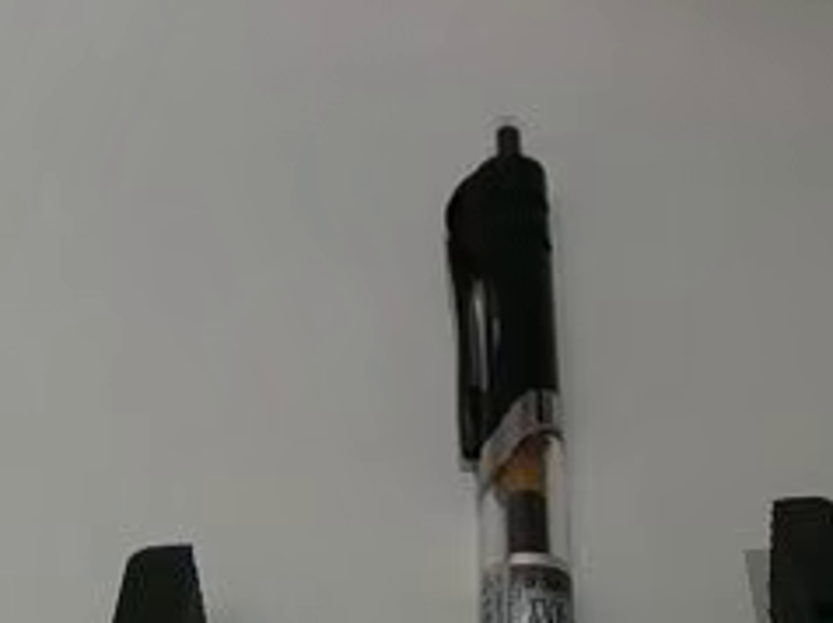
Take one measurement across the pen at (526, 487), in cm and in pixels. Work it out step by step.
Actual span ≈ 1.1 cm
Edges: (477, 491), (561, 485)
Apparent span = √((561 - 477)² + (491 - 485)²) = 84 px
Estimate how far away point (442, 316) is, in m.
0.207
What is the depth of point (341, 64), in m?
0.239
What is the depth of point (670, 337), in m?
0.205
